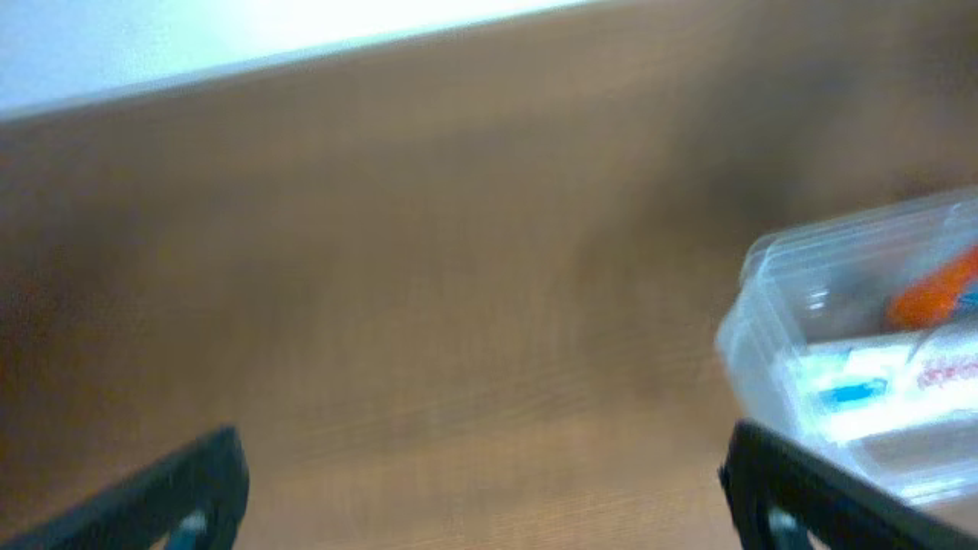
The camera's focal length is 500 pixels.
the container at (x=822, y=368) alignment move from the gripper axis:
Right 0.212m; down 0.119m.
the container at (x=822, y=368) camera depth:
0.314m.
